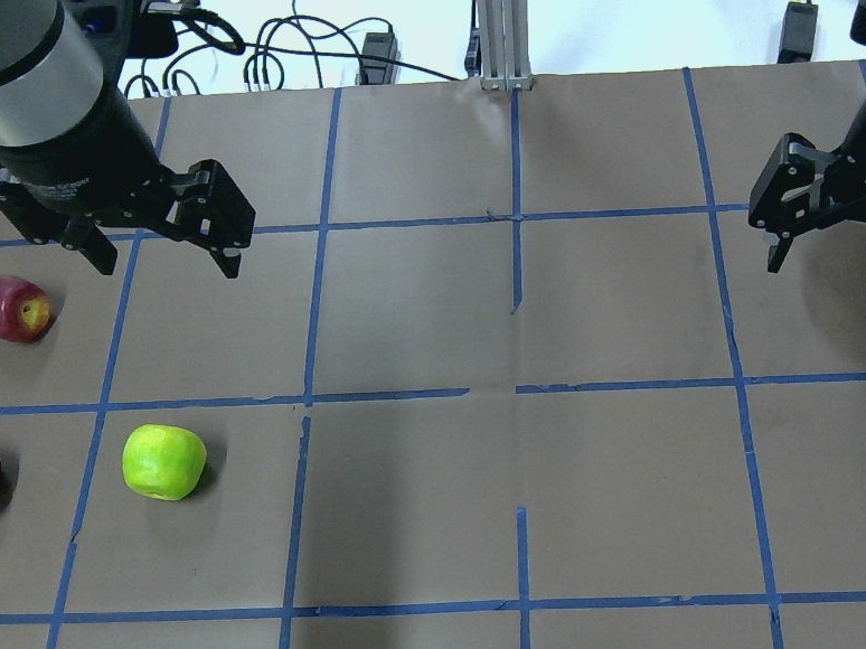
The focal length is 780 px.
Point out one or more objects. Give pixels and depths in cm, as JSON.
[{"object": "aluminium frame post", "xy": [504, 25], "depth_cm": 97.1}]
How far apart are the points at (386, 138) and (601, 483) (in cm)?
55.3
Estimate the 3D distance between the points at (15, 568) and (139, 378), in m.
0.24
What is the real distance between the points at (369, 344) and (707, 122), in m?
0.53
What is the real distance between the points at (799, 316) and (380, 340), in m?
0.49
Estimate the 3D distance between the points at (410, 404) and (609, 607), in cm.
30.8
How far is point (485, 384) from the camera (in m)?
0.89
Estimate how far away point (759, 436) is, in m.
0.84
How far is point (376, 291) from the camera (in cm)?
94.8
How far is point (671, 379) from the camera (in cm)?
87.5
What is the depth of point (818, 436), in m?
0.84
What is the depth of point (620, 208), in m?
0.98
